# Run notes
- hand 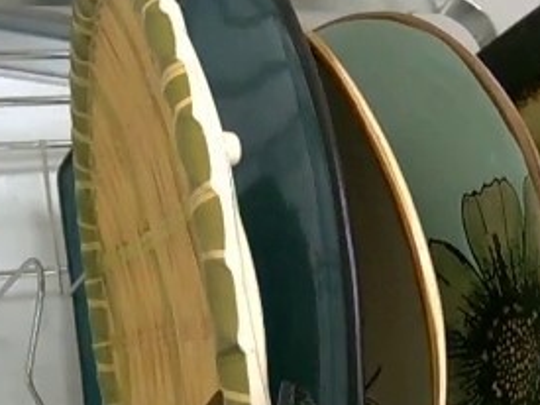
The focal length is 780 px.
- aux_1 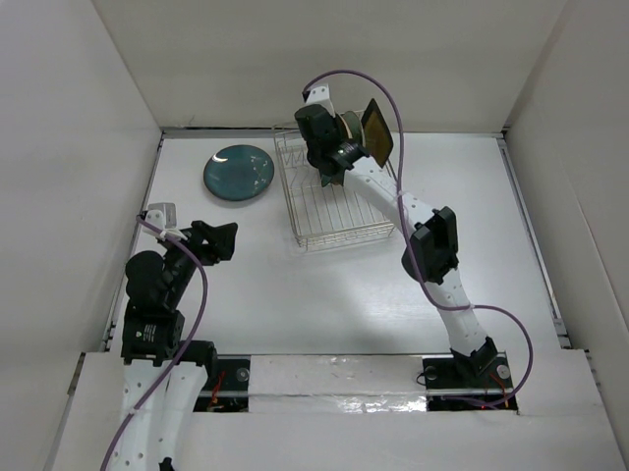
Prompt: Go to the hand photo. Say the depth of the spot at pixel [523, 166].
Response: 8.1 inches

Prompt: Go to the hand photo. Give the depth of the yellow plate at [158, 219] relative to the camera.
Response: 7.2 inches

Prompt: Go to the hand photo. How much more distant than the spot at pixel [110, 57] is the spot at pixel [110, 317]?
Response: 1.5 inches

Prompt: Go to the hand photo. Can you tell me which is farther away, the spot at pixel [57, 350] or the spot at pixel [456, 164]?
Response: The spot at pixel [57, 350]

